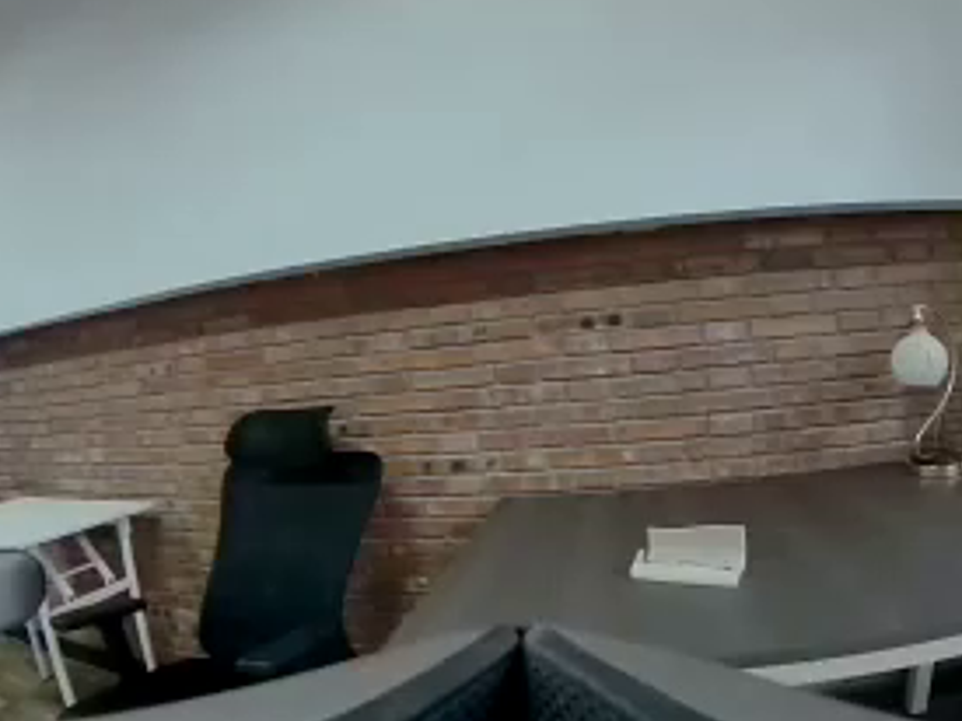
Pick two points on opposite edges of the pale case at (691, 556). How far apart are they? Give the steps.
Actual size ≈ 18.3 cm
Edges: (634, 556), (746, 556)
Size in pixels = 746 - 634 = 112 px
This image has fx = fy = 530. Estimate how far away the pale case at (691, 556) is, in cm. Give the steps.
Distance from the camera = focal length * actual size / size in pixels = 530 * 18.3 / 112 = 86.6 cm
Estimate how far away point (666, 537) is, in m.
0.847
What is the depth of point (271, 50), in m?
1.322
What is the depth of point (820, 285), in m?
1.262
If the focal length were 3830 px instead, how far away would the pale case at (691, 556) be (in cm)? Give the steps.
Distance from the camera = focal length * actual size / size in pixels = 3830 * 18.3 / 112 = 625.8 cm
